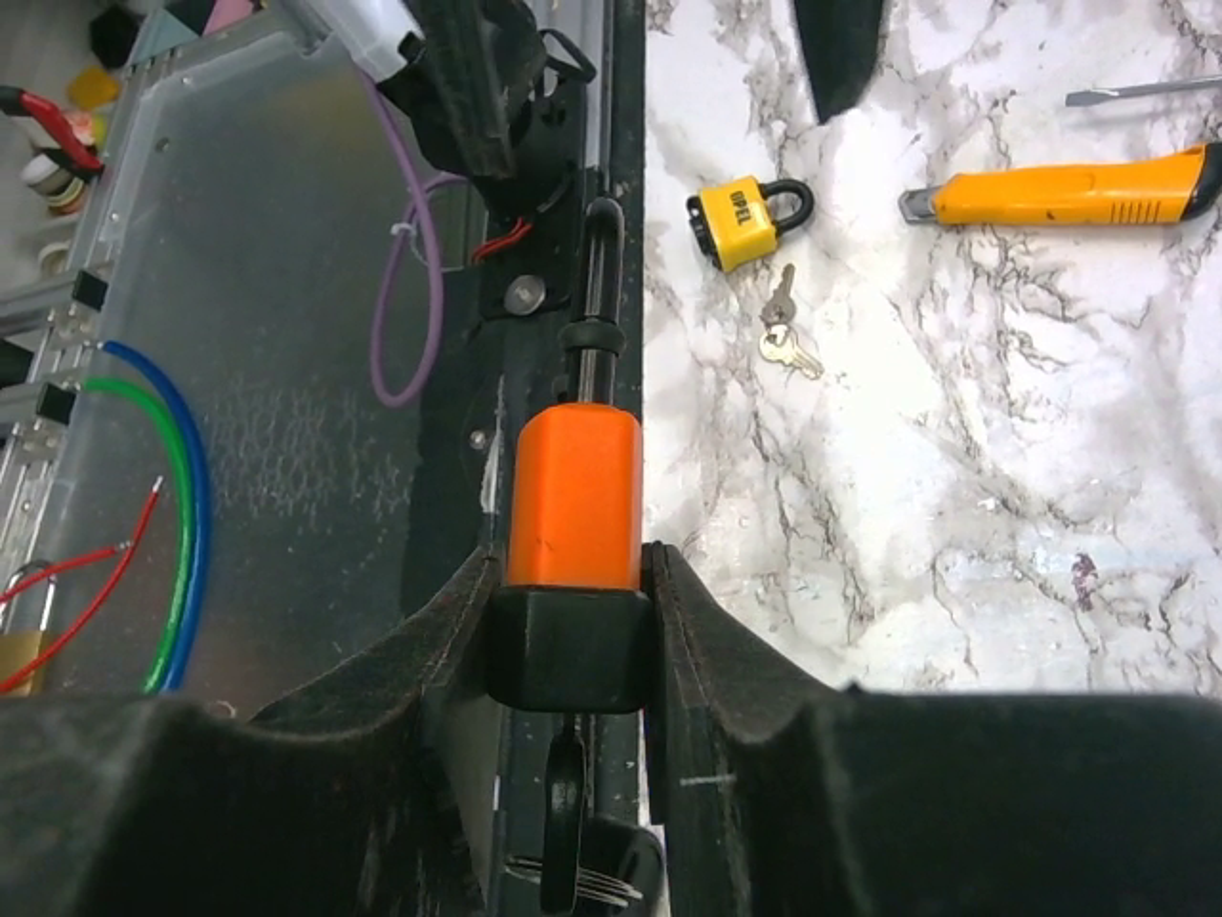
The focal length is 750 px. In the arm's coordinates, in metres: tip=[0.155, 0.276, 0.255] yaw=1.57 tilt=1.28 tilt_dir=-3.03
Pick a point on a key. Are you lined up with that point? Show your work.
Key: pixel (778, 344)
Going straight down, the gripper lands at: (786, 681)
Offset right in the picture ~ 0.013 m
Offset up in the picture ~ 0.180 m
Picture right, in the arm's axes = (cos(yaw), sin(yaw)) = (cos(1.57), sin(1.57)) = (0.001, 1.000)
Picture up, in the arm's axes = (-sin(yaw), cos(yaw)) = (-1.000, 0.001)
Move = offset right * picture right + offset up * picture up = 0.013 * (0.001, 1.000) + 0.180 * (-1.000, 0.001) = (-0.180, 0.013) m
New position = tip + move = (0.155, 0.276) + (-0.180, 0.013) = (-0.025, 0.289) m
Distance to move = sqrt((-0.180)**2 + 0.013**2) = 0.180 m
Lined up (within 0.02 m)? 0.180 >= 0.02, so no
